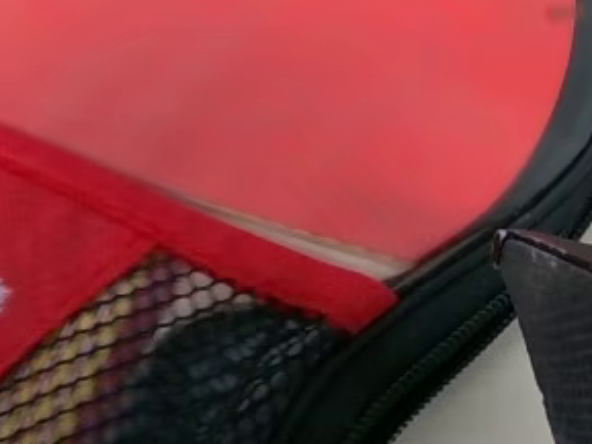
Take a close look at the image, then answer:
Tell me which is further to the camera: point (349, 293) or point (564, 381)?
point (349, 293)

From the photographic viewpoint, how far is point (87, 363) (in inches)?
6.05

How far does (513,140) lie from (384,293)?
1.83 inches

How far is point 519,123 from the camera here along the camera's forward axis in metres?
0.181

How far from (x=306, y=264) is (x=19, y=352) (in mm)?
60

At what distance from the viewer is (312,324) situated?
6.20 inches

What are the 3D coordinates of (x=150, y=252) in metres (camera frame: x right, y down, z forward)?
(-0.030, 0.006, 0.164)

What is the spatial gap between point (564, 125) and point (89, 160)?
0.102m

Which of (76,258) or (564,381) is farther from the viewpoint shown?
(76,258)

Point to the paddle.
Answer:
(271, 11)

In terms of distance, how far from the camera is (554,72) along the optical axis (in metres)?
0.188

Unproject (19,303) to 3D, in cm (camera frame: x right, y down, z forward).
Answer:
(-5.6, 1.7, 15.9)

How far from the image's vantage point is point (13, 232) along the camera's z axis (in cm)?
16.7

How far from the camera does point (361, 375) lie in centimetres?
15.6

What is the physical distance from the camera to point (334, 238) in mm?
175

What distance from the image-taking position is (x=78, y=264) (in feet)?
0.535
